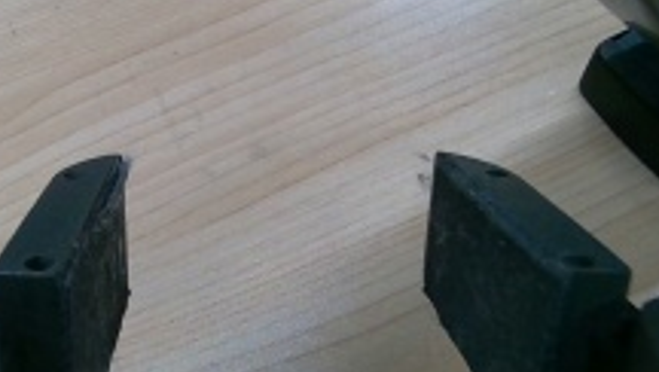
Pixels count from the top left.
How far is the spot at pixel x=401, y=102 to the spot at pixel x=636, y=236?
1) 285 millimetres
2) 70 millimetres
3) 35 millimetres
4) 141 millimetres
2) 70 millimetres
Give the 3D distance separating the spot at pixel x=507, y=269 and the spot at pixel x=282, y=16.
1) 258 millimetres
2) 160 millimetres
2) 160 millimetres
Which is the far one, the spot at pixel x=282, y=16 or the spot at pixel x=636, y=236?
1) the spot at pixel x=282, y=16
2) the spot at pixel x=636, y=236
1) the spot at pixel x=282, y=16
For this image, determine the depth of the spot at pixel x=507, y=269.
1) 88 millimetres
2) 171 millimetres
1) 88 millimetres
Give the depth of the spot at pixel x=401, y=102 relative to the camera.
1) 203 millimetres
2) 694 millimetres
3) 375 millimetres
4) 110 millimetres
1) 203 millimetres
